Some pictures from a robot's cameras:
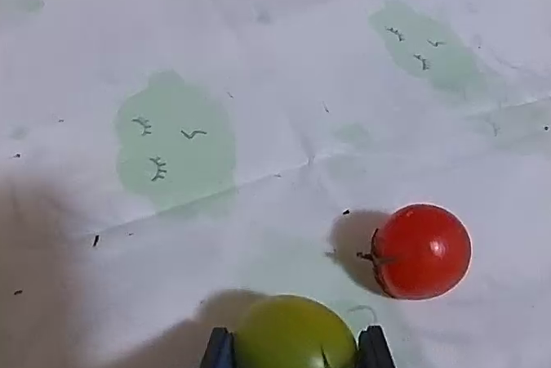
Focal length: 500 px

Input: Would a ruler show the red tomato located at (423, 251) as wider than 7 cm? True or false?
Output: false
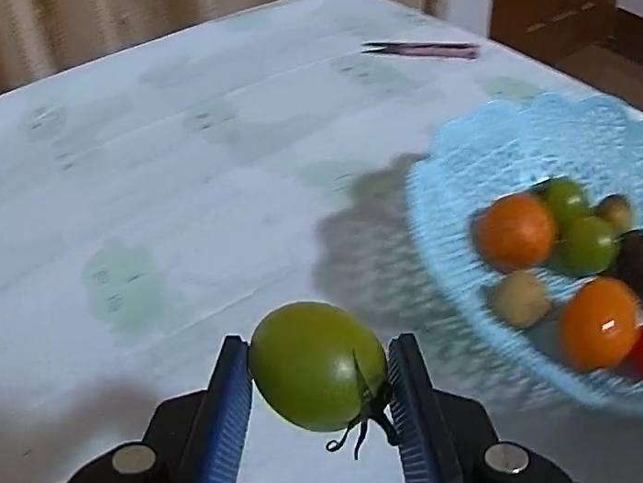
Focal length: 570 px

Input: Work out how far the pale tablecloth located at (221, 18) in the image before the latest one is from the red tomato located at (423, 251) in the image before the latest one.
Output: 15.1 cm
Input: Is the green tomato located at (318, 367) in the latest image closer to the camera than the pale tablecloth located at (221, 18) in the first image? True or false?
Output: true
